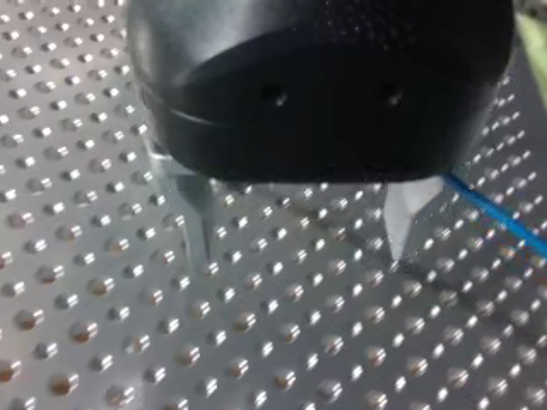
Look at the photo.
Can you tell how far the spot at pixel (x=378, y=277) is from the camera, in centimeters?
Approximately 25.3 cm.
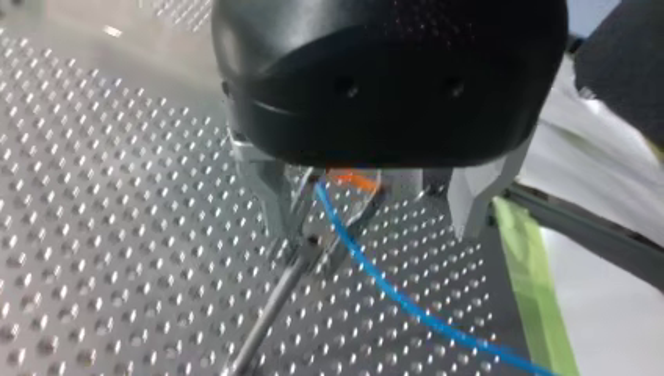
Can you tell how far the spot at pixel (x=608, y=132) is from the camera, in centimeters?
Approximately 86.8 cm.
